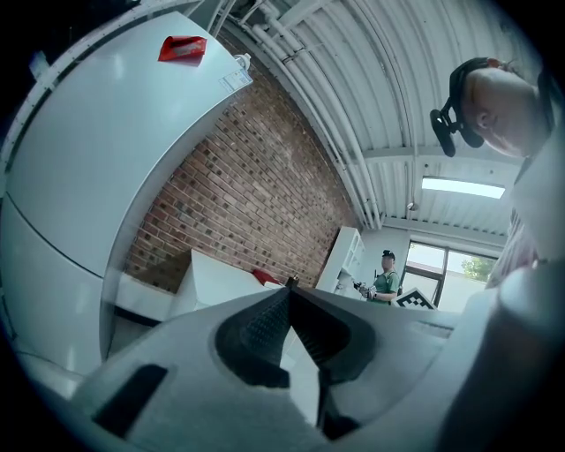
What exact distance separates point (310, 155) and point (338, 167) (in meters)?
0.634

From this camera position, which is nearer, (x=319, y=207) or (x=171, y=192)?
(x=171, y=192)

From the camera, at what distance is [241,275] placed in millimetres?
970

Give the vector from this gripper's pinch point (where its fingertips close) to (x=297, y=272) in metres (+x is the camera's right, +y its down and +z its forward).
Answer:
(0.125, 0.582, 1.558)

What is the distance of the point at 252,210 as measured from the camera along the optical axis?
1146mm

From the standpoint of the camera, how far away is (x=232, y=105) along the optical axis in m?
0.851

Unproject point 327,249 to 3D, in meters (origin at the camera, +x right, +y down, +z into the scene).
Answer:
(0.650, 0.419, 2.084)

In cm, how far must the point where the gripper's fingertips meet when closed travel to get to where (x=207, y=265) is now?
86.6

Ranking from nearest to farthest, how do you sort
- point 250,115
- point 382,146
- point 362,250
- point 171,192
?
point 171,192, point 250,115, point 382,146, point 362,250

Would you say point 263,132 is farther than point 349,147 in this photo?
No

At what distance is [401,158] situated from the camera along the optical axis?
1.328 metres

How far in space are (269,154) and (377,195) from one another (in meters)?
2.389

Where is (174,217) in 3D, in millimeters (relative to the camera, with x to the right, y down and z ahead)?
(-766, -40, 753)

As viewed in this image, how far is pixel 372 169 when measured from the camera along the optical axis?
1.957 metres

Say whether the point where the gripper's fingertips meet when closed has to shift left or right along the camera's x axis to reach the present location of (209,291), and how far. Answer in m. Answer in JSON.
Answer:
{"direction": "left", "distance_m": 0.341}

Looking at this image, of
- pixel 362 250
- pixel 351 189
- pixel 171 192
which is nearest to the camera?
pixel 171 192

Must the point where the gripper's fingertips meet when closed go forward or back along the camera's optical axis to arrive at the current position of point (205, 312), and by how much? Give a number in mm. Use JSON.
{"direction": "back", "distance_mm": 45}

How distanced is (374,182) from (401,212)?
1058mm

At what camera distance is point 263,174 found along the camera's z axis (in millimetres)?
1165

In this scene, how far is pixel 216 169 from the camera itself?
89.8cm

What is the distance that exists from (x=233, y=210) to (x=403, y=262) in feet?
10.710

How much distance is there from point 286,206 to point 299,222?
28.9cm

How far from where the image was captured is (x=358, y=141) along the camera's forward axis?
5.484 ft

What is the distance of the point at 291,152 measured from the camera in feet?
4.387

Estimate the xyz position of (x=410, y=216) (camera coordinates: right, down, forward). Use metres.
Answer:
(2.735, -0.150, 2.342)

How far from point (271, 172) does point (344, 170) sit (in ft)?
4.040

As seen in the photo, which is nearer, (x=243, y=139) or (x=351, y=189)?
(x=243, y=139)
